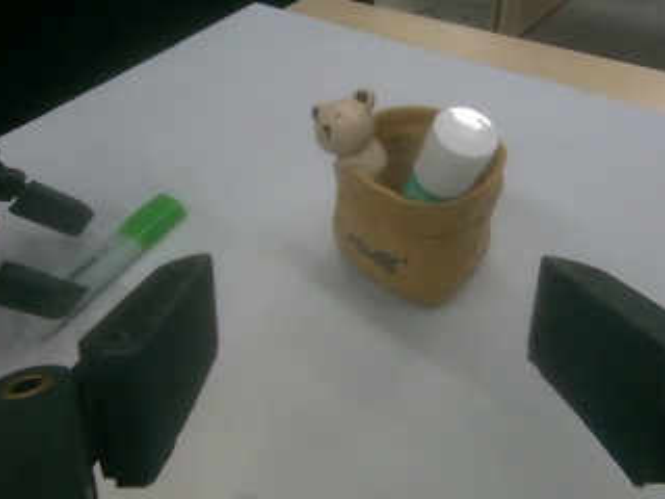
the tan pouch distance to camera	20.2 centimeters
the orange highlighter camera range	not visible
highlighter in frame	true
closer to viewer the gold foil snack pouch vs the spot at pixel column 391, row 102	can't see any gold foil snack pouch
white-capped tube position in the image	column 454, row 146
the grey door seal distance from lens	not visible
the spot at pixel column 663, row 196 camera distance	27.4 centimeters
